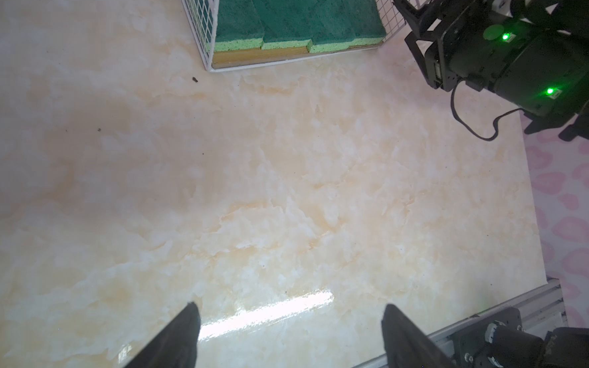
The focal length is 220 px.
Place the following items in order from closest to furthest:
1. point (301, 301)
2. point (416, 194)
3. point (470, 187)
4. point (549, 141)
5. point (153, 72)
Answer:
point (153, 72)
point (301, 301)
point (416, 194)
point (470, 187)
point (549, 141)

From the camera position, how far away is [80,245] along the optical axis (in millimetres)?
201

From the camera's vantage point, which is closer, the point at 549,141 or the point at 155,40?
the point at 155,40

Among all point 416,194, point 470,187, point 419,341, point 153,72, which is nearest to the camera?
point 419,341

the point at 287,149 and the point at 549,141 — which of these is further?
the point at 549,141

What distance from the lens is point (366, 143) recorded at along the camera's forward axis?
0.36 meters

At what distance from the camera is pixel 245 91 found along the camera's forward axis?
0.28 m

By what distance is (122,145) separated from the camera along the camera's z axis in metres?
0.22

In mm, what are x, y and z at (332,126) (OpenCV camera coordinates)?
(56, -79, 333)

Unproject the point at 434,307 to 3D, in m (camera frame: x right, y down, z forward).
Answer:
(0.234, 0.193, 0.373)

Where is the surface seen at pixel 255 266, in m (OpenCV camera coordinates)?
(-0.047, 0.092, 0.263)

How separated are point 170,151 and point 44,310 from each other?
167 mm

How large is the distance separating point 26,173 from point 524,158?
88.2cm

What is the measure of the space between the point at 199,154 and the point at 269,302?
18.2 centimetres

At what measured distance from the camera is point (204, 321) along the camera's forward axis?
0.23 metres

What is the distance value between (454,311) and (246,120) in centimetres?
45.8

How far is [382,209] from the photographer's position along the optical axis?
0.35 metres

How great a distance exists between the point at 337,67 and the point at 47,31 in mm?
334

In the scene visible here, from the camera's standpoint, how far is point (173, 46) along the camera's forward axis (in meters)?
0.26

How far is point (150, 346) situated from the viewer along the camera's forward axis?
69mm

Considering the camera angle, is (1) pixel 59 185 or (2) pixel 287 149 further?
(2) pixel 287 149

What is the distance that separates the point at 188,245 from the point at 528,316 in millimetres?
685

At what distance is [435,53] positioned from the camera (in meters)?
0.26
